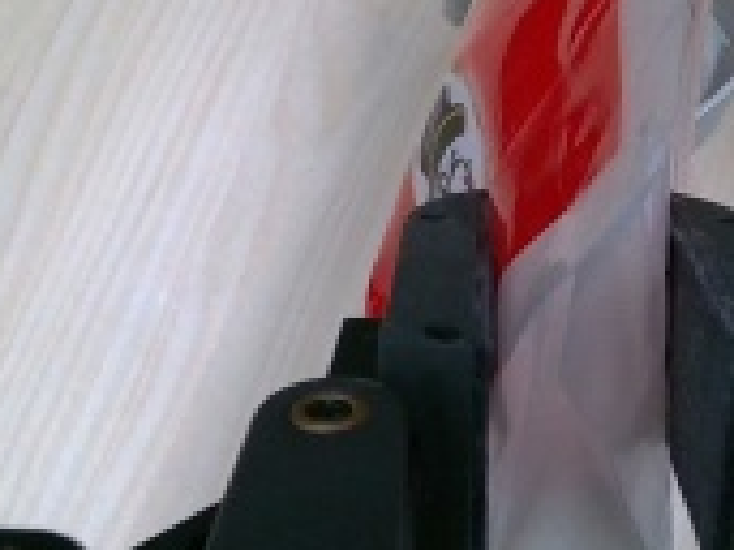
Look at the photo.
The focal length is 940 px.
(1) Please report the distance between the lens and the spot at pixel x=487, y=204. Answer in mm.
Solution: It's 121 mm away.
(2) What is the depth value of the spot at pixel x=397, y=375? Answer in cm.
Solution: I'd estimate 8.4 cm.
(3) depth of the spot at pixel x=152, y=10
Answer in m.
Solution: 0.412 m, roughly.
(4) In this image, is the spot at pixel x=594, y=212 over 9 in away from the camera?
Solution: no
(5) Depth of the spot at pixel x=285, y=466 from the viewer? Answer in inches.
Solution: Looks like 2.8 in.
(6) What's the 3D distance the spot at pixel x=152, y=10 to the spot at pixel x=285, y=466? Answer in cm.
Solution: Around 37.2 cm, point to point.
